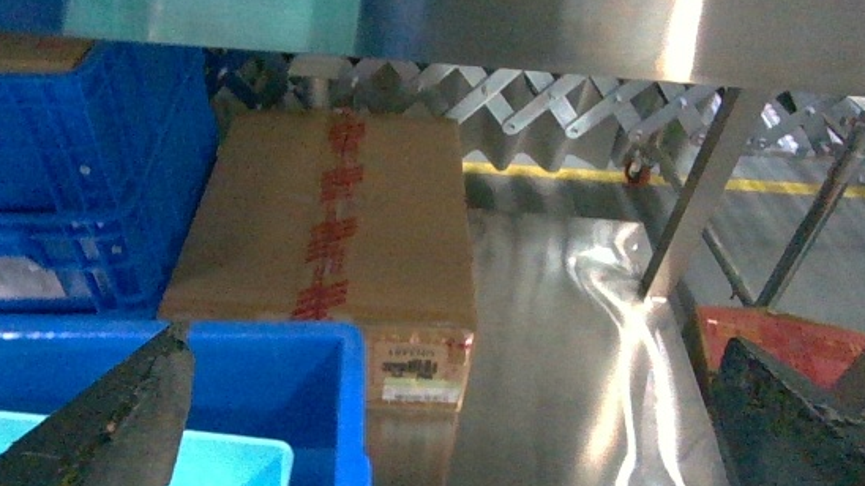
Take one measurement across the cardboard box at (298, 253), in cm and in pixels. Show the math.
Real size ≈ 37.1 cm
Endpoints: (185, 245), (470, 267)
Apparent size = √((470 − 185)² + (267 − 245)²) = 286 px
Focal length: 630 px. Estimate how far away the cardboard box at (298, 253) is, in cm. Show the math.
Depth = focal length × real size / apparent size = 630 × 37.1 / 286 = 81.7 cm
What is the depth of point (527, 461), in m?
0.793
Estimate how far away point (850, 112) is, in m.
1.036
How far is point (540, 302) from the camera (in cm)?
99.5
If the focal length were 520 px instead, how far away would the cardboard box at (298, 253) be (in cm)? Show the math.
Depth = focal length × real size / apparent size = 520 × 37.1 / 286 = 67.5 cm
